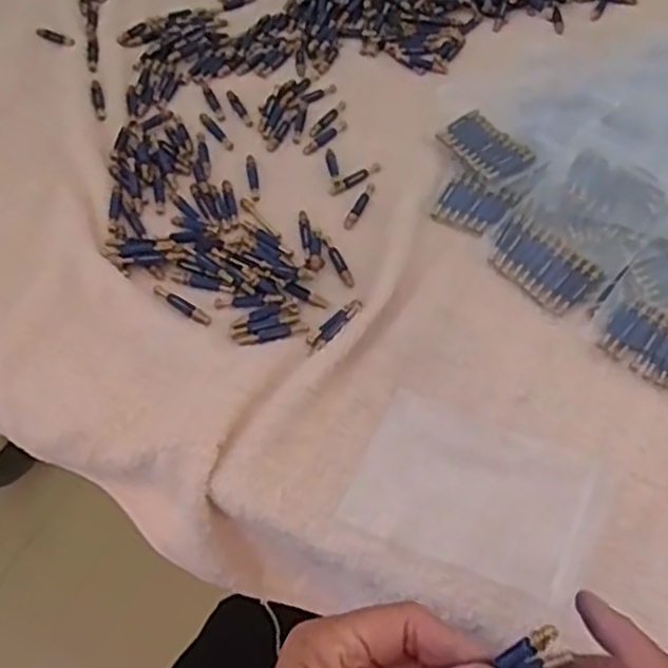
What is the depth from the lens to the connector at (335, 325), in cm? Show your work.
Opposite edges: (358, 300), (311, 348)
Physical span across the line of sight ≈ 3.8 cm
Apparent span = √((358 - 311)² + (348 - 300)²) = 67 px
Focal length ≈ 770 px
Distance from the camera = focal length × physical span / apparent span = 770 × 3.8 / 67 = 43.7 cm
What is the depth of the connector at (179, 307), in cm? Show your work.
Opposite edges: (153, 287), (210, 324)
Physical span across the line of sight ≈ 3.9 cm
Apparent span = √((210 - 153)² + (324 - 287)²) = 68 px
Distance from the camera = focal length × physical span / apparent span = 770 × 3.9 / 68 = 44.2 cm
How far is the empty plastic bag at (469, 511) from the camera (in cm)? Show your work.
Opposite edges: (364, 453), (589, 538)
Physical span across the line of sight ≈ 11.8 cm
Apparent span = √((589 - 364)² + (538 - 453)²) = 241 px
Distance from the camera = focal length × physical span / apparent span = 770 × 11.8 / 241 = 37.7 cm
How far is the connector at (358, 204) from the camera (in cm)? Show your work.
Opposite edges: (373, 184), (345, 229)
Physical span across the line of sight ≈ 3.4 cm
Apparent span = √((373 - 345)² + (229 - 184)²) = 53 px
Distance from the camera = focal length × physical span / apparent span = 770 × 3.4 / 53 = 49.4 cm
